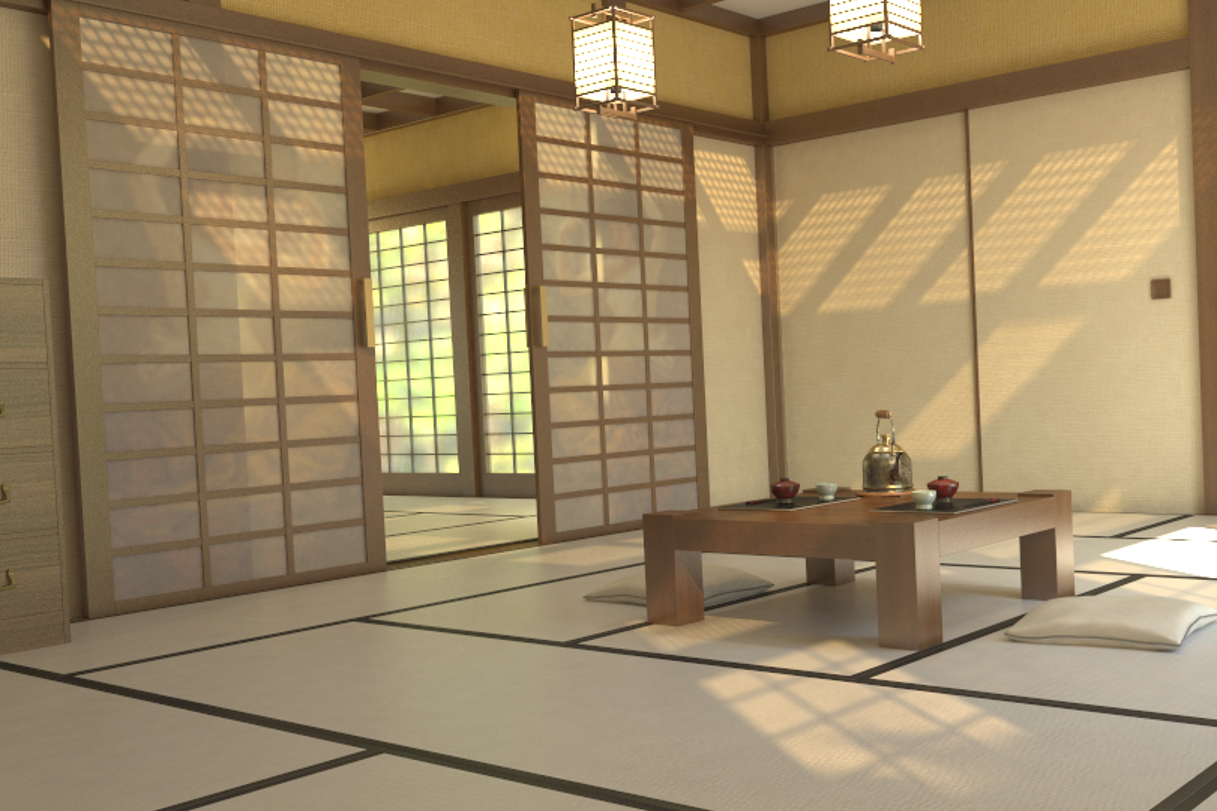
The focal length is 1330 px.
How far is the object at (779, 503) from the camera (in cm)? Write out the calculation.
Edge pixels: (718, 509), (857, 496)
True size ≈ 46.6 cm
Size in the image = sqrt((857 - 718)^2 + (509 - 496)^2) = 140 px
Depth = focal length * true size / size in the image = 1330 * 46.6 / 140 = 442.7 cm
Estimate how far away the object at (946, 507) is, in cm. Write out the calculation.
Edge pixels: (876, 510), (1017, 500)
True size ≈ 43.8 cm
Size in the image = sqrt((1017 - 876)^2 + (510 - 500)^2) = 141 px
Depth = focal length * true size / size in the image = 1330 * 43.8 / 141 = 413.1 cm
